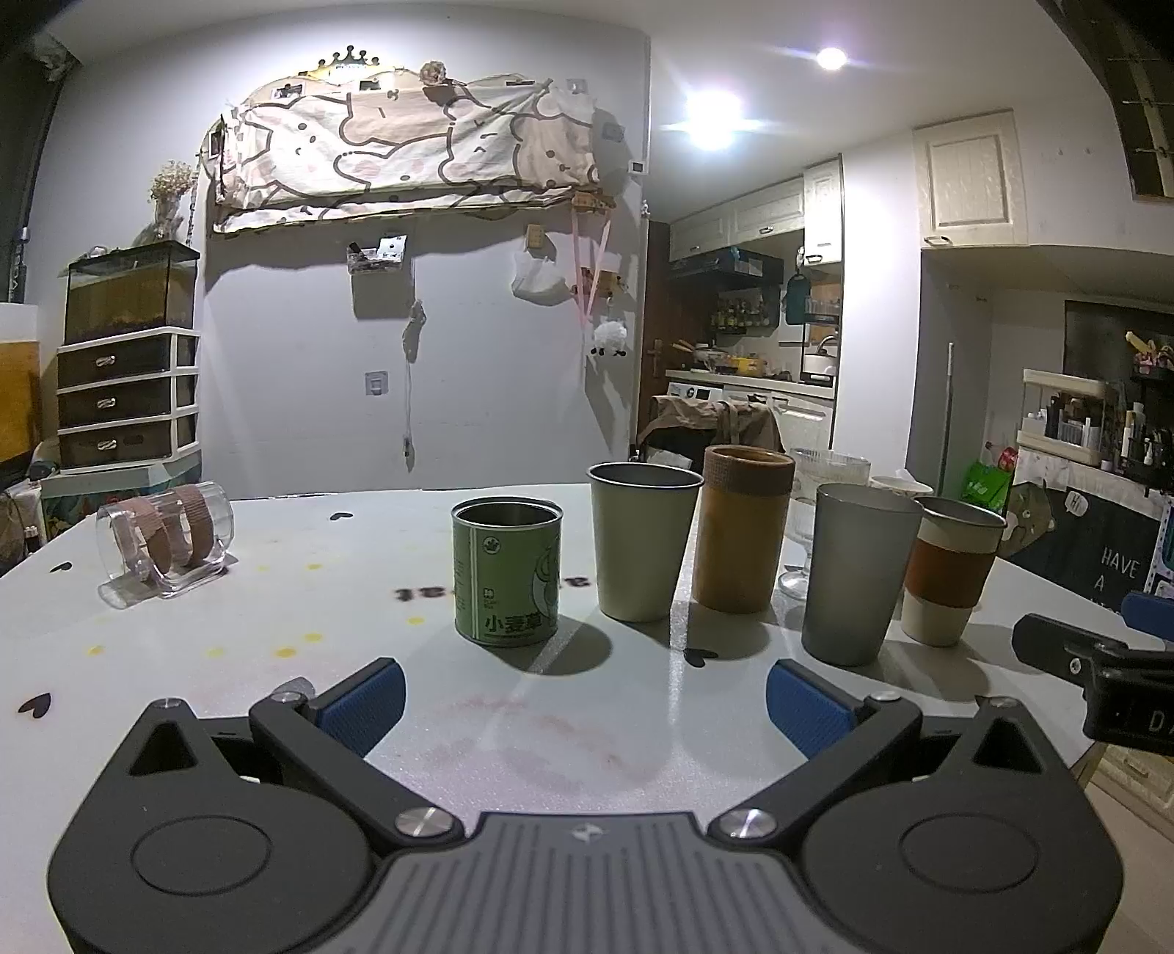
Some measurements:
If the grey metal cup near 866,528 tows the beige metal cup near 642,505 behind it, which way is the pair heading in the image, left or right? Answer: right
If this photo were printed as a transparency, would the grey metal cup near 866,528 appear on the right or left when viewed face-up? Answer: right
